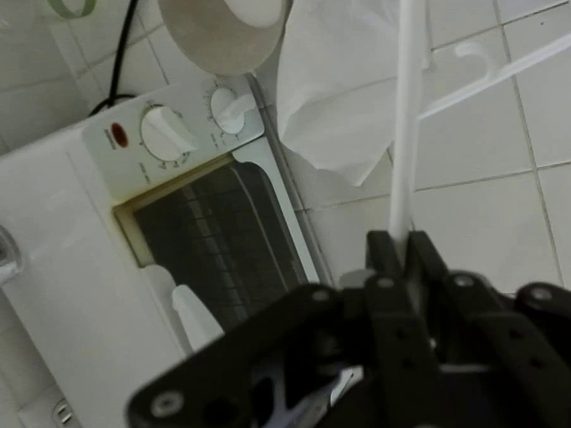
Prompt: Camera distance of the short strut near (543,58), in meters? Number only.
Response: 0.310

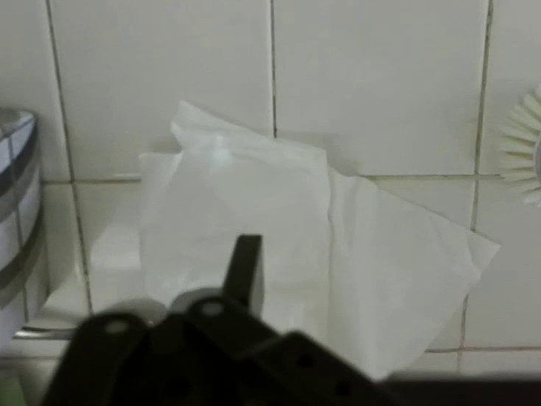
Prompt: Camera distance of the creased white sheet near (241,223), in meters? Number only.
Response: 0.306

